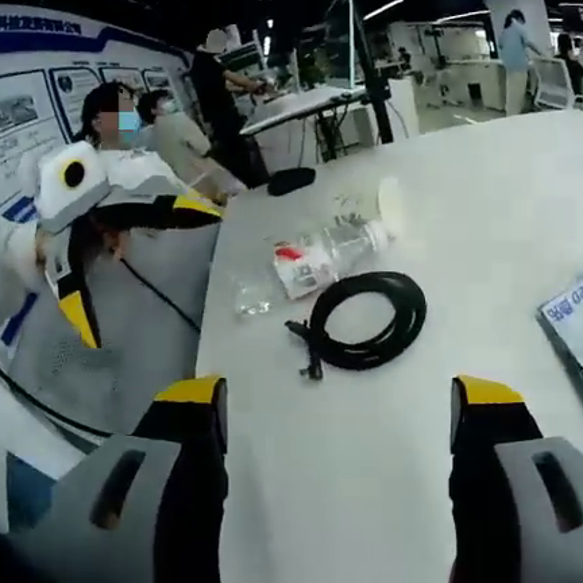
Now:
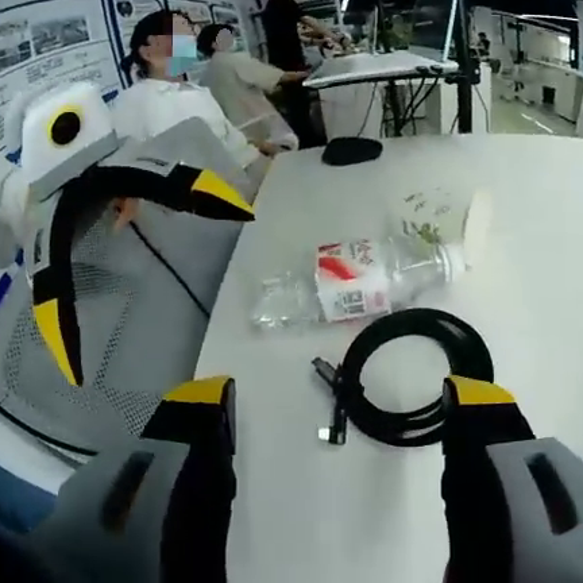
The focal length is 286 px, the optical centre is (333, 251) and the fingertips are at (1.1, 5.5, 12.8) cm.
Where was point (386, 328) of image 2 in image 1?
[339, 292]
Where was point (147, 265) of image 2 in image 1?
[140, 291]
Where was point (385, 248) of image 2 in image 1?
[323, 236]
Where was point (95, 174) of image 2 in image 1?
[95, 215]
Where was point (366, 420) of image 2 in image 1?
[335, 353]
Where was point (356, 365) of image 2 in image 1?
[320, 320]
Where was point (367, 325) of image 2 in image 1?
[322, 292]
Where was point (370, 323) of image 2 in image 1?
[324, 290]
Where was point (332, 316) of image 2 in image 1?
[294, 293]
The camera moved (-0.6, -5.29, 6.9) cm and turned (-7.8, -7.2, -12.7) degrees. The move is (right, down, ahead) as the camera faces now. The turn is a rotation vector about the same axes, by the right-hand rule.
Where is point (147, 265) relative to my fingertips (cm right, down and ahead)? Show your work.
In image 1: (140, 291)
Lens distortion: large, but it mostly cancels out here
Without the rotation = (140, 291) rotated by (7.8, 7.2, 12.7) degrees = (189, 214)
Disparity in y = 214 − 265 = -51 px
Pixels from centre = 214 − 251 = -37 px
Depth = (focal length × move down − pixels from centre × move ahead) ÷ disparity = (286 × (-5.29) − (-37) × 6.9) ÷ (-51) = (-1512.94 − (-255.3)) ÷ (-51) = -1257.64 ÷ (-51) = 24.7 cm
Right of the camera ≈ -18.9 cm
Down from the camera ≈ 1.4 cm
From the fingertips = (right, down, depth) − fingertips = (-18.9, 1.4, 24.7) − (1.1, 5.5, 12.8) = (-20.0, -4.1, 11.9) cm
If I closed now, would that point be between the fingertips? no
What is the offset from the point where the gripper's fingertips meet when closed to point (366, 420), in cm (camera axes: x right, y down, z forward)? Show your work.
In image 1: (335, 353)
Lens distortion: too large to triangulate
Depth ≈ 15.7 cm
Right of the camera ≈ 2.1 cm
Down from the camera ≈ 10.7 cm
From the fingertips = (right, down, depth) − fingertips = (2.1, 10.7, 15.7) − (1.1, 5.5, 12.8) = (1.0, 5.2, 2.9) cm
If I closed now, would that point be between the fingertips? no
